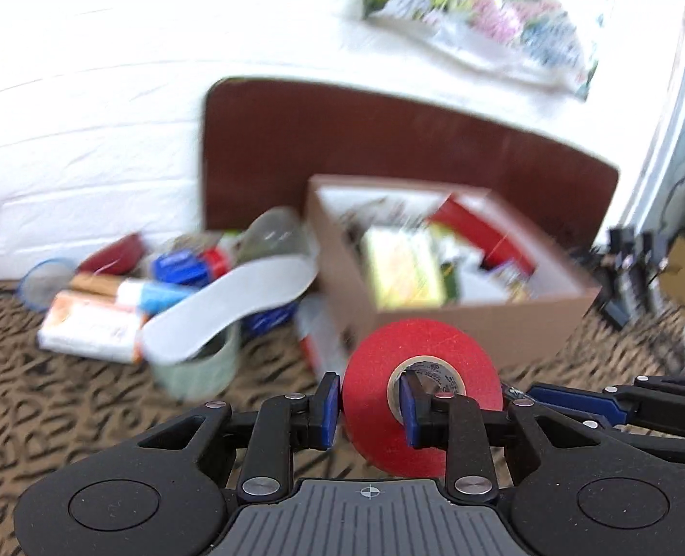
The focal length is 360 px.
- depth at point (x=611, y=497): 44 millimeters
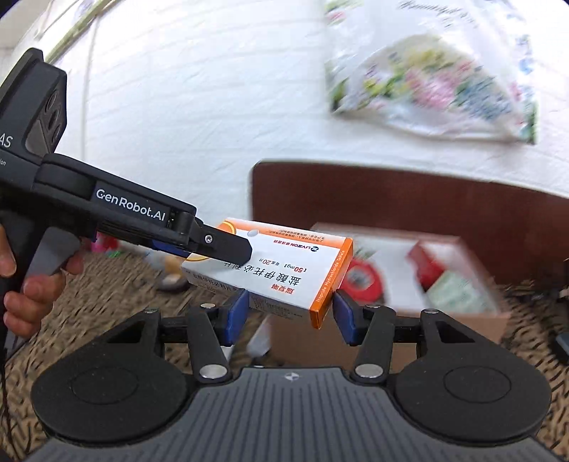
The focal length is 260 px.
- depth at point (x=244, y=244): 156 millimeters
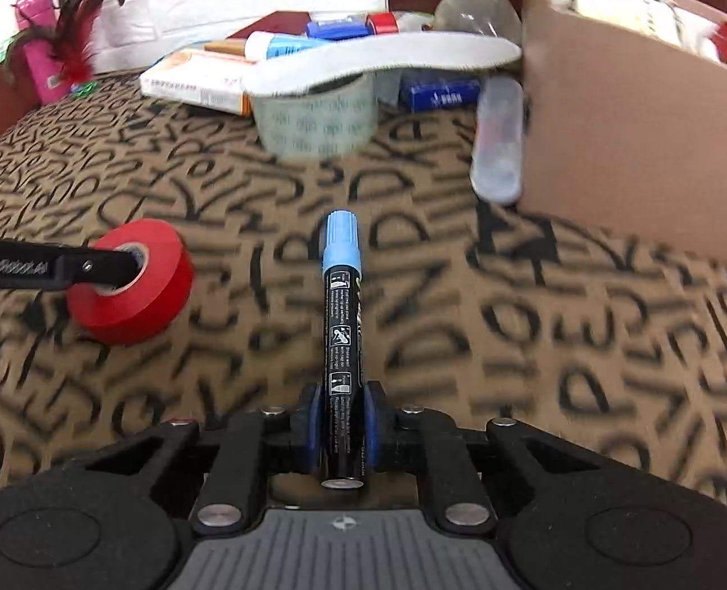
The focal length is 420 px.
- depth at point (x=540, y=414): 153 millimeters
